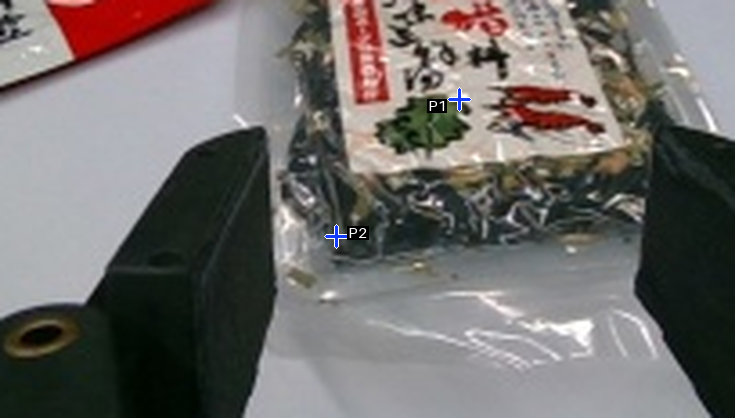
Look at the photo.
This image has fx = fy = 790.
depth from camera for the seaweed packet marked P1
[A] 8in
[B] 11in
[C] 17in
B
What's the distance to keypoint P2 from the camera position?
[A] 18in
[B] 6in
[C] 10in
C
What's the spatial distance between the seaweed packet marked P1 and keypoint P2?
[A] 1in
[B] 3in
B
